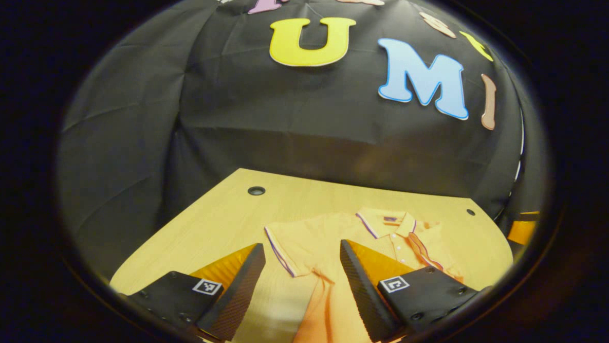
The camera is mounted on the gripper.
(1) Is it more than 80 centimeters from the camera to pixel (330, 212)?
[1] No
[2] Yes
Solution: [1] No
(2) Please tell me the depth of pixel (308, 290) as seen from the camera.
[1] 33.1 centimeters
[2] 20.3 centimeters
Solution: [2] 20.3 centimeters
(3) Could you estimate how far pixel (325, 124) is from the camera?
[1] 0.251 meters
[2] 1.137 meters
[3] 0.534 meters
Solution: [3] 0.534 meters
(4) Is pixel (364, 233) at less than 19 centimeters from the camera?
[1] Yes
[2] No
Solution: [2] No
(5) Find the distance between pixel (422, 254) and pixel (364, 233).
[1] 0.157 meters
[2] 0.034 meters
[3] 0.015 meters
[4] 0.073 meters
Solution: [1] 0.157 meters
